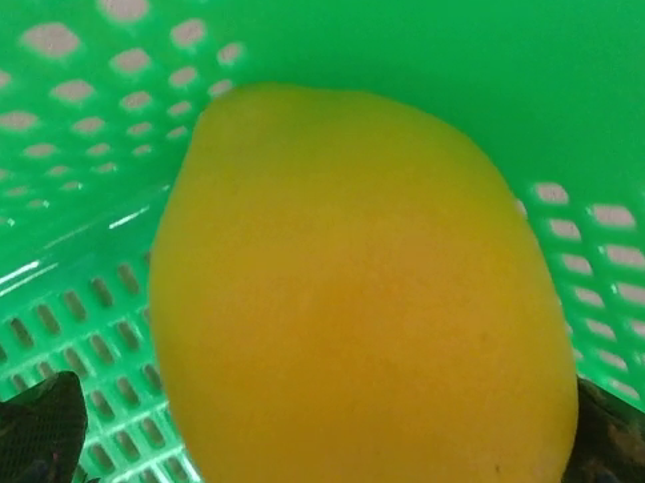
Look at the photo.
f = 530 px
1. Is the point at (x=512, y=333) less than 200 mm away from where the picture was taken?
Yes.
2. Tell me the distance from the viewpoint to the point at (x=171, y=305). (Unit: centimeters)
Somewhere near 7.1 cm.
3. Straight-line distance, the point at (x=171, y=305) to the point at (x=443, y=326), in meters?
About 0.037 m, straight-line.
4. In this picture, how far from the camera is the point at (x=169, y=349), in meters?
That's 0.072 m.
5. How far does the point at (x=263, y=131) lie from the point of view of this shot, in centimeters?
7.2 cm.
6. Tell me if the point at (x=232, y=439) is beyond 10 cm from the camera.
No.
